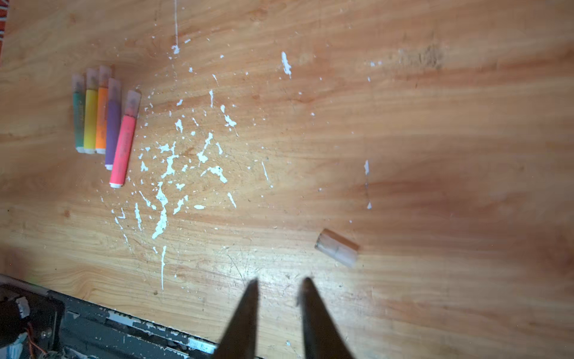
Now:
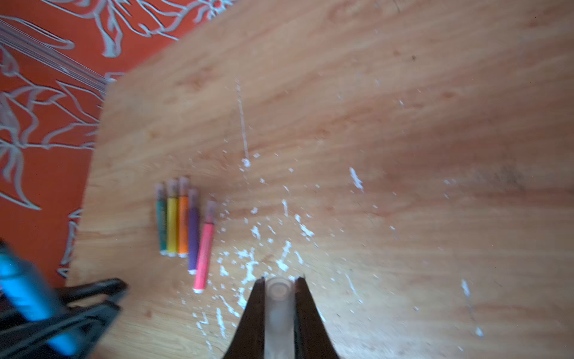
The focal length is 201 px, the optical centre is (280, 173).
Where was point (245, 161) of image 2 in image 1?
[174, 47]
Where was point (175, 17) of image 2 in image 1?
out of view
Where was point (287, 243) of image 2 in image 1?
[209, 135]
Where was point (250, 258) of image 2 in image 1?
[171, 152]
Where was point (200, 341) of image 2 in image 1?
[117, 234]
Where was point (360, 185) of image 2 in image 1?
[288, 70]
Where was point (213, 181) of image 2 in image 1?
[138, 71]
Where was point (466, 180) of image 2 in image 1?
[390, 63]
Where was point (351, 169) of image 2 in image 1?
[283, 53]
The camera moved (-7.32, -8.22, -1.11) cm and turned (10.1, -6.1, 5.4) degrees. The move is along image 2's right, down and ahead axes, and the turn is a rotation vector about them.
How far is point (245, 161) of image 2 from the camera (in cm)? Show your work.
Match in image 1: (174, 47)
Lens distortion: small, but non-square pixels can throw off triangulation
Depth by eye ~ 34.1 cm
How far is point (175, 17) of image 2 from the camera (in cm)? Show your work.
Match in image 1: out of view, so can't triangulate
Depth by eye ~ 51.0 cm
